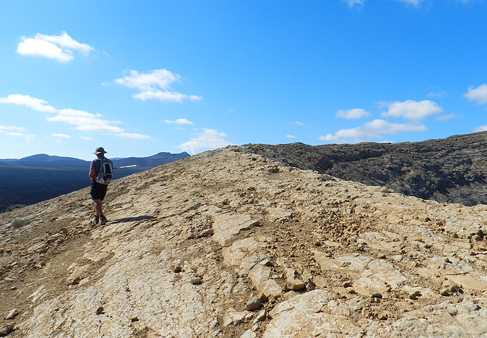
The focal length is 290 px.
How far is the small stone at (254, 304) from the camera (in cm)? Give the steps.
Endpoints: (245, 309), (260, 300)
True size ≈ 21.9 cm
Apparent size = √((260 − 245)² + (309 − 300)²) = 17 px
Distance = focal length × true size / apparent size = 290 × 21.9 / 17 = 373.6 cm
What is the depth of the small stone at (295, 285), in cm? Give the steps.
Endpoints: (286, 285), (305, 284)
True size ≈ 23.9 cm
Apparent size = √((305 − 286)² + (285 − 284)²) = 19 px
Distance = focal length × true size / apparent size = 290 × 23.9 / 19 = 364.8 cm
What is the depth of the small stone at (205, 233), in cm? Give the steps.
Endpoints: (198, 235), (213, 233)
True size ≈ 32.7 cm
Apparent size = √((213 − 198)² + (235 − 233)²) = 15 px
Distance = focal length × true size / apparent size = 290 × 32.7 / 15 = 632.2 cm
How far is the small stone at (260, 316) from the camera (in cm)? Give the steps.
Endpoints: (265, 310), (253, 324)
True size ≈ 21.3 cm
Apparent size = √((265 − 253)² + (324 − 310)²) = 18 px
Distance = focal length × true size / apparent size = 290 × 21.3 / 18 = 343.2 cm
